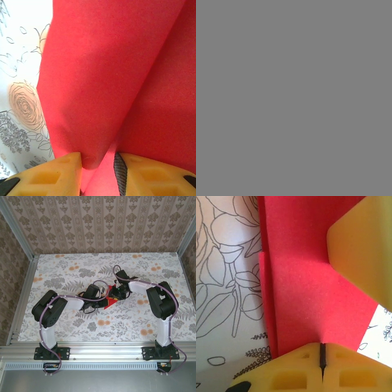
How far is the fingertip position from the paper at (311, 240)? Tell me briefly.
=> Around 4.7 centimeters to the paper at (311, 240).
